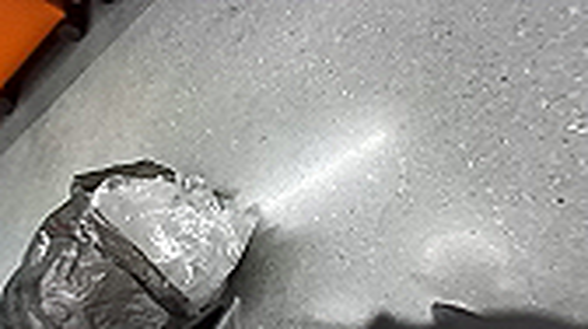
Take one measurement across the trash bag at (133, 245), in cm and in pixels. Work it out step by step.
Real size ≈ 26.1 cm
Endpoints: (29, 245), (243, 245)
Size in the image = 243 - 29 = 214 px
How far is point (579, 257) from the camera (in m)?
0.32
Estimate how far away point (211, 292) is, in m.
0.39
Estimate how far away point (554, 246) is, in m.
0.33
